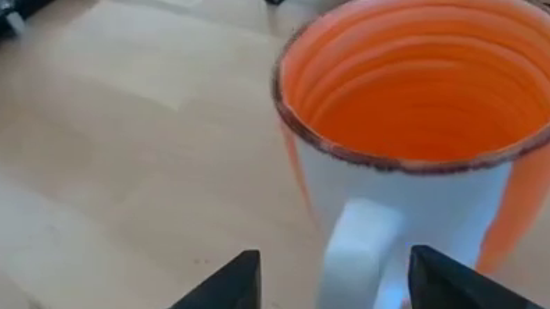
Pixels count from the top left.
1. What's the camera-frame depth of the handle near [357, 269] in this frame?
11.0 centimeters
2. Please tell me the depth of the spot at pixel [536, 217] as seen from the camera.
20.0 centimeters
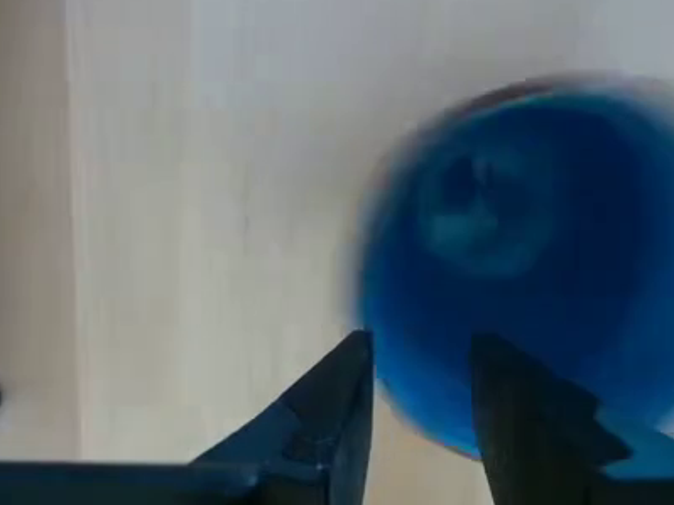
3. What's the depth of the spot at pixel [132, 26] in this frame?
20.4 centimeters
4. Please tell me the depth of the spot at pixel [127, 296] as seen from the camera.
23.5 centimeters
